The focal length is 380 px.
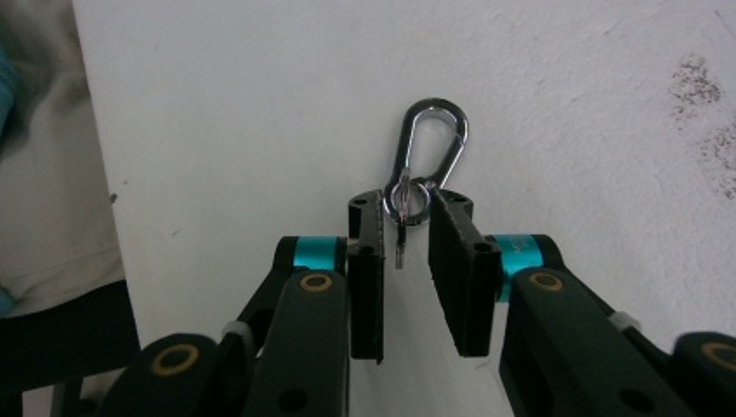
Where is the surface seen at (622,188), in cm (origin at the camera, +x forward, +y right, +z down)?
(12.9, 8.7, -0.7)

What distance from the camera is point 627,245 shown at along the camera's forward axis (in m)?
0.124

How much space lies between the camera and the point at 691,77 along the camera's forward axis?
139mm

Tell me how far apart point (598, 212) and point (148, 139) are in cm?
16.2

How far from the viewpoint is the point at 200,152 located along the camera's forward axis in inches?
5.41

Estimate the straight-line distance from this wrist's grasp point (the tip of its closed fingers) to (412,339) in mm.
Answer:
36

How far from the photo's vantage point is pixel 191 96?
144 millimetres

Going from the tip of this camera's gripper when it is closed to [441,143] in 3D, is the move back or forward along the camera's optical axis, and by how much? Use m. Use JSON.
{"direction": "forward", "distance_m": 0.023}

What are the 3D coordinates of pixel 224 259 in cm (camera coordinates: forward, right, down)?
(12.7, -4.8, 1.7)

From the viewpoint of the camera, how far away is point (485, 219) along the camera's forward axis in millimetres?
127

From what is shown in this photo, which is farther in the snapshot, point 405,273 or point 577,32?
point 577,32

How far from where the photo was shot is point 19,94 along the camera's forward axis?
326 mm

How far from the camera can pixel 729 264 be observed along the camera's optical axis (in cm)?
12.1

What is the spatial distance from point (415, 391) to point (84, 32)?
0.612 feet

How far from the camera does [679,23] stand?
0.477ft

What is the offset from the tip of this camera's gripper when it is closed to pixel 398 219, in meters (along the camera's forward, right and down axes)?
(0.015, 0.002, -0.003)

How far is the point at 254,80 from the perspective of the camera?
0.474 feet

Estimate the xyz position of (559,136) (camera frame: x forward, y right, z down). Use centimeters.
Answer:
(13.4, 6.9, -2.6)

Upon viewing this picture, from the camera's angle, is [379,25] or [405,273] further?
[379,25]

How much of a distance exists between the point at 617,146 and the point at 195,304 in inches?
6.09

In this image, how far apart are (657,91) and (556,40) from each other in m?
0.041

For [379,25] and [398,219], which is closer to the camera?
[398,219]

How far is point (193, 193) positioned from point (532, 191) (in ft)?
0.388

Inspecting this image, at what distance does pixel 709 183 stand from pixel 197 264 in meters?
0.176

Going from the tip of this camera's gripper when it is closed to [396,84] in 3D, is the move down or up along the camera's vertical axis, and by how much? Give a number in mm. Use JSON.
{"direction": "up", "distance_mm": 53}
